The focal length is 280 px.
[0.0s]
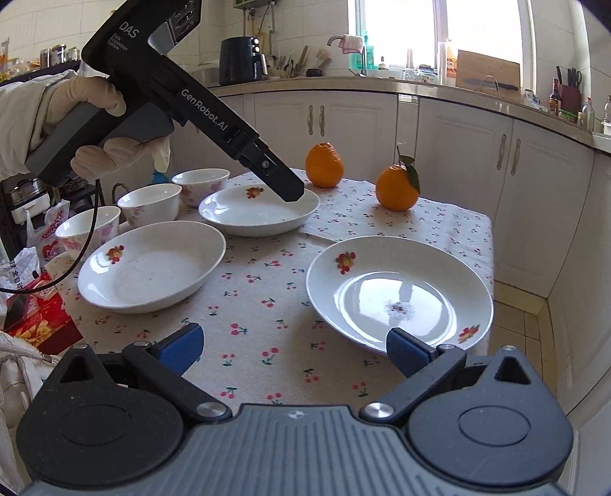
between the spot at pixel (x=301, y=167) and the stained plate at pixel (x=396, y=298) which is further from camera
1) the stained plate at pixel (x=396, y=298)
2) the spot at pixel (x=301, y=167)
2
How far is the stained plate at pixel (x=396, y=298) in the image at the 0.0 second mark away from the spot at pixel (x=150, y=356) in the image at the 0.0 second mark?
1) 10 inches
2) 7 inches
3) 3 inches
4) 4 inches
1
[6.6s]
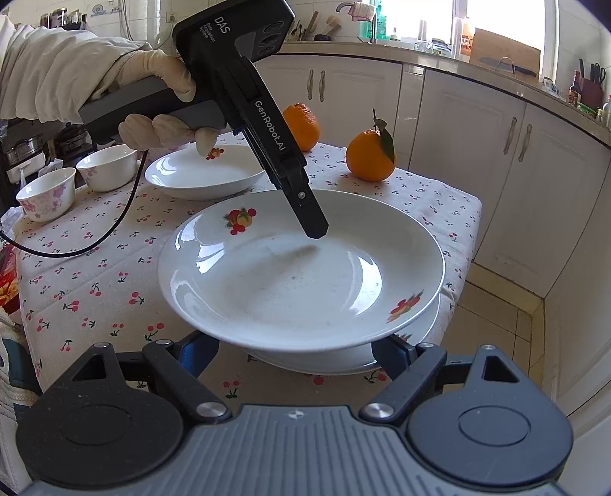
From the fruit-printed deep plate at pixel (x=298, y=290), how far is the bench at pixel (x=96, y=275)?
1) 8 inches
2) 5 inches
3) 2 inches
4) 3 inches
1
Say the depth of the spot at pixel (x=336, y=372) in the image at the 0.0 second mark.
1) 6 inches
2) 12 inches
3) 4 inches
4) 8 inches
4
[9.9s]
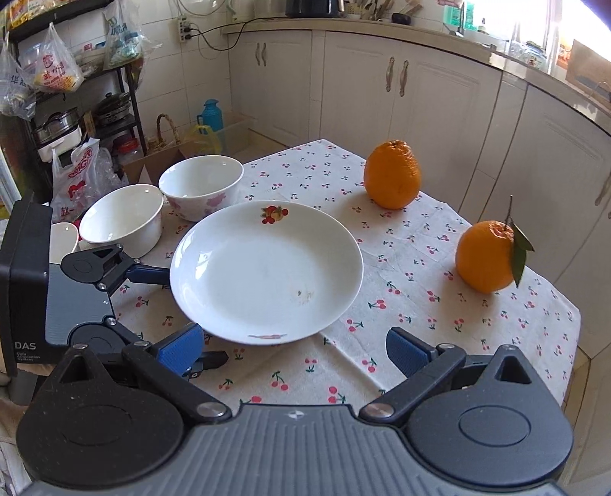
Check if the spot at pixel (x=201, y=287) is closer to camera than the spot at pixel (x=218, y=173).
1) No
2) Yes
2
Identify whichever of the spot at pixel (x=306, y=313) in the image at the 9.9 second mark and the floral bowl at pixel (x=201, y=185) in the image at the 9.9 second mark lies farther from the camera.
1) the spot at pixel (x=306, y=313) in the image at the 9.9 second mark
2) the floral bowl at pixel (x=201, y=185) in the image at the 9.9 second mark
2
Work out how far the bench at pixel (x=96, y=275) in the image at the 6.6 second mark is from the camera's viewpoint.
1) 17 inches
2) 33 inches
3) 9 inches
3
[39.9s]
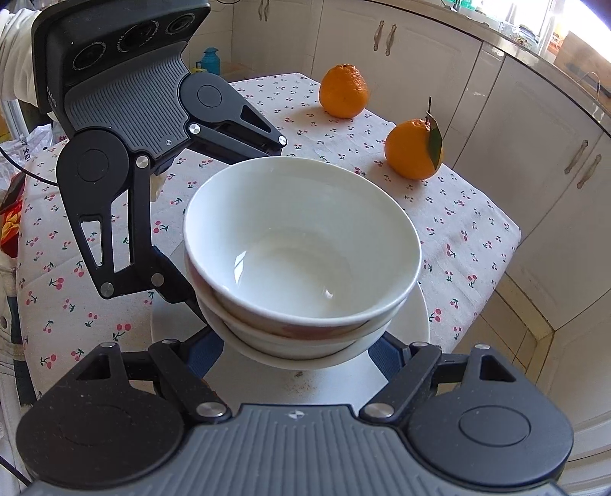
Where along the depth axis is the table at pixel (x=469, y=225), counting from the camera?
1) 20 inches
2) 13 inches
2
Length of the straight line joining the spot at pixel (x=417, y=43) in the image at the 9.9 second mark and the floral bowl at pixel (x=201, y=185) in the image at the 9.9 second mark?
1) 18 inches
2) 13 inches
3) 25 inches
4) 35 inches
4
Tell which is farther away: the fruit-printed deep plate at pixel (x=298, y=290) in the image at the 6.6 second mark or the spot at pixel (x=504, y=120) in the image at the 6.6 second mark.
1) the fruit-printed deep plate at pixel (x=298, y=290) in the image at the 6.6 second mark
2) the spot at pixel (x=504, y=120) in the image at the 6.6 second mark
2
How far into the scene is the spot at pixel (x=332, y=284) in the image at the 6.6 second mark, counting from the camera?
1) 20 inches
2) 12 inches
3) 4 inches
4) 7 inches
4
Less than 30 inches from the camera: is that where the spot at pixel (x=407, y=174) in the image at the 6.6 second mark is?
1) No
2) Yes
2
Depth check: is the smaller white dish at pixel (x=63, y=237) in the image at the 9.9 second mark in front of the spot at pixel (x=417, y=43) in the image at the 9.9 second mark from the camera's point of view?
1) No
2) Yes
2
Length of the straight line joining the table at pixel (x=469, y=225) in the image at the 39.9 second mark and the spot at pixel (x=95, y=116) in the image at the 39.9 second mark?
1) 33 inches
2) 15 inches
2
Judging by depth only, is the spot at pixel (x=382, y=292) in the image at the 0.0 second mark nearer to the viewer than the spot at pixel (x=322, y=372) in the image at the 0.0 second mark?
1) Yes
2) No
2
